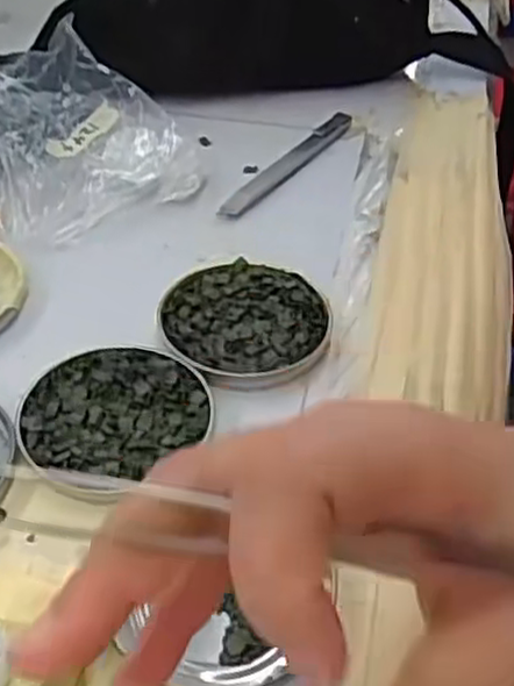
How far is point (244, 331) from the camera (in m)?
0.375
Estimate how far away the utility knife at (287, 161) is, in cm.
49.3
